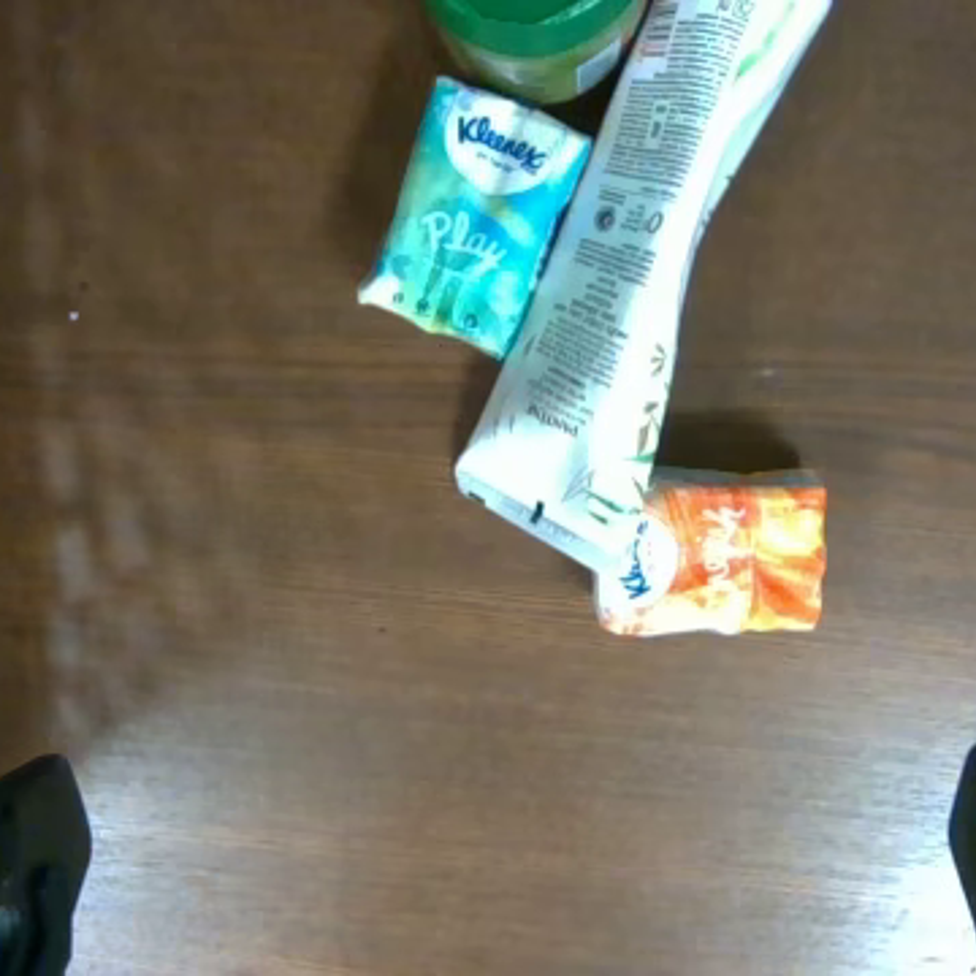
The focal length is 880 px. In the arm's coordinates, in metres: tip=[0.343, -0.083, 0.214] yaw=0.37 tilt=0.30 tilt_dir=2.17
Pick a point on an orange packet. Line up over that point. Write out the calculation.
Orange packet: pixel (725, 554)
Going straight down, the gripper lands at: (564, 502)
Gap right in the picture ≈ 0.053 m
Gap up in the picture ≈ -0.017 m
Picture right, in the arm's axes = (cos(yaw), sin(yaw)) = (cos(0.37), sin(0.37)) = (0.932, 0.362)
Picture up, in the arm's axes = (-sin(yaw), cos(yaw)) = (-0.362, 0.932)
Move = gap right × picture right + gap up × picture up = 0.053 × (0.932, 0.362) + (-0.017) × (-0.362, 0.932) = (0.056, 0.003) m
Target = tip + move = (0.343, -0.083) + (0.056, 0.003) = (0.399, -0.080) m
Length of the move = √(0.056² + 0.003²) = 0.056 m
Lined up before the move (within 0.02 m)? 0.056 ≥ 0.02, so no
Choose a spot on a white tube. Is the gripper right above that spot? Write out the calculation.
White tube: pixel (557, 459)
Going straight down, the gripper lands at: (564, 502)
Gap right in the picture ≈ -0.002 m
Gap up in the picture ≈ 0.014 m
Picture right, in the arm's axes = (cos(yaw), sin(yaw)) = (cos(0.37), sin(0.37)) = (0.932, 0.362)
Picture up, in the arm's axes = (-sin(yaw), cos(yaw)) = (-0.362, 0.932)
Move = gap right × picture right + gap up × picture up = -0.002 × (0.932, 0.362) + 0.014 × (-0.362, 0.932) = (-0.007, 0.012) m
Target = tip + move = (0.343, -0.083) + (-0.007, 0.012) = (0.336, -0.071) m
Length of the move = √((-0.007)² + 0.012²) = 0.014 m
Lined up (within 0.02 m)? 0.014 < 0.02, so yes
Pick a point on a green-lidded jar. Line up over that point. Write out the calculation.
Green-lidded jar: pixel (538, 44)
Going straight down, the gripper lands at: (564, 502)
Gap right in the picture ≈ -0.008 m
Gap up in the picture ≈ 0.125 m
Picture right, in the arm's axes = (cos(yaw), sin(yaw)) = (cos(0.37), sin(0.37)) = (0.932, 0.362)
Picture up, in the arm's axes = (-sin(yaw), cos(yaw)) = (-0.362, 0.932)
Move = gap right × picture right + gap up × picture up = -0.008 × (0.932, 0.362) + 0.125 × (-0.362, 0.932) = (-0.053, 0.114) m
Target = tip + move = (0.343, -0.083) + (-0.053, 0.114) = (0.290, 0.031) m
Length of the move = √((-0.053)² + 0.114²) = 0.126 m
Lined up before the move (within 0.02 m)? 0.126 ≥ 0.02, so no
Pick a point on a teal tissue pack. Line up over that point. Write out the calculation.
Teal tissue pack: pixel (497, 164)
Going straight down, the gripper lands at: (564, 502)
Gap right in the picture ≈ -0.022 m
Gap up in the picture ≈ 0.103 m
Picture right, in the arm's axes = (cos(yaw), sin(yaw)) = (cos(0.37), sin(0.37)) = (0.932, 0.362)
Picture up, in the arm's axes = (-sin(yaw), cos(yaw)) = (-0.362, 0.932)
Move = gap right × picture right + gap up × picture up = -0.022 × (0.932, 0.362) + 0.103 × (-0.362, 0.932) = (-0.058, 0.088) m
Target = tip + move = (0.343, -0.083) + (-0.058, 0.088) = (0.285, 0.005) m
Length of the move = √((-0.058)² + 0.088²) = 0.105 m
Lined up before the move (within 0.02 m)? 0.105 ≥ 0.02, so no
